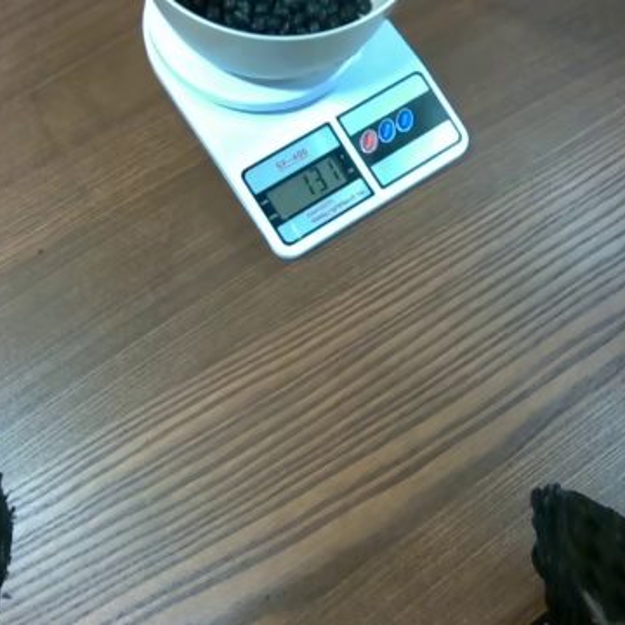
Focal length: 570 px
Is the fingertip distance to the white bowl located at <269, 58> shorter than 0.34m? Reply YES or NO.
YES.

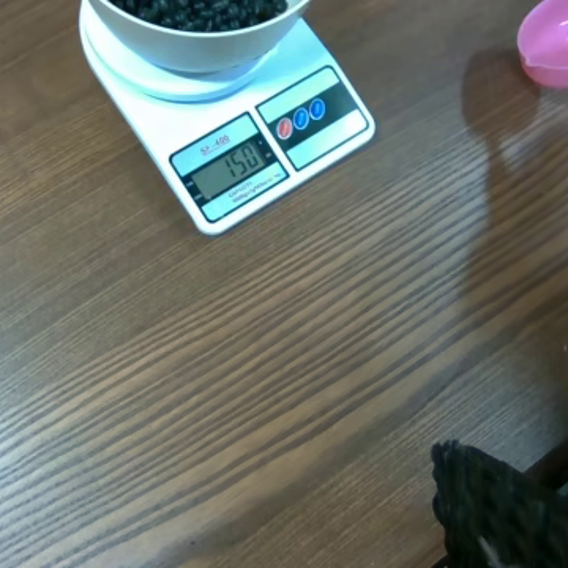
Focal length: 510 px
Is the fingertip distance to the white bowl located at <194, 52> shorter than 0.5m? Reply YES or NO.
YES.

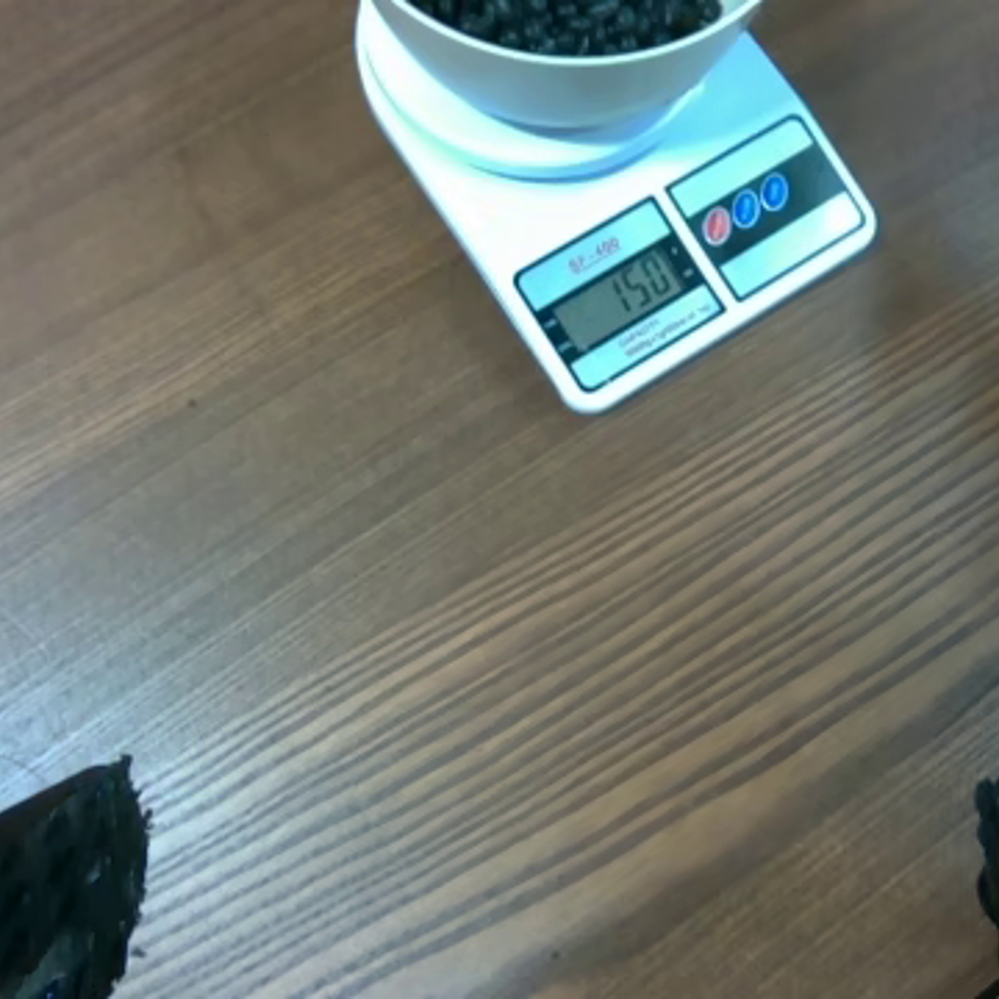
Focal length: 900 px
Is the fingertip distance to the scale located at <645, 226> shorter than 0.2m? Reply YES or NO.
NO.

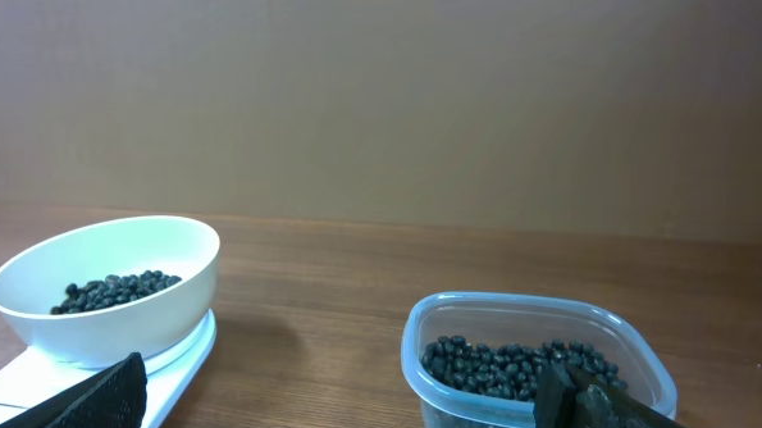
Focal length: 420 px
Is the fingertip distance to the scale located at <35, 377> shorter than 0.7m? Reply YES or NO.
YES.

